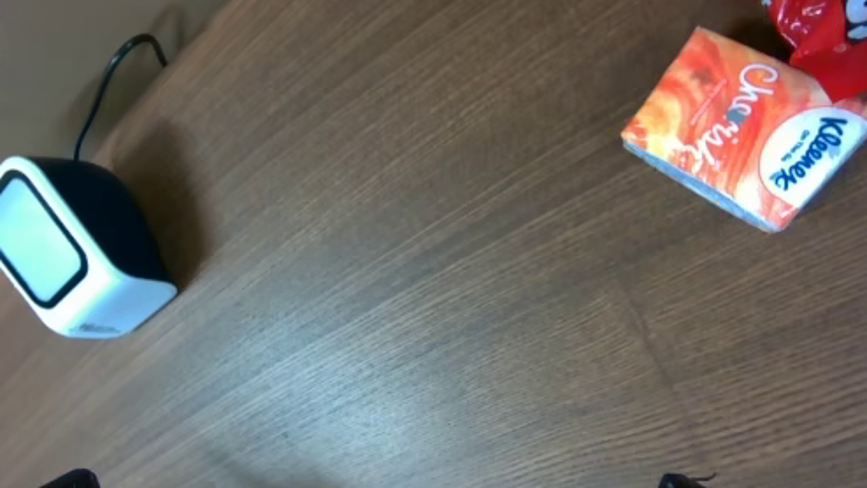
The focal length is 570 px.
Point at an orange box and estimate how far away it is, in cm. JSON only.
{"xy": [739, 127], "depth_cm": 21.7}
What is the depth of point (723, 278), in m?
0.249
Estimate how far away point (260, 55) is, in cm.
36.8
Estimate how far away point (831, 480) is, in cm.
23.4
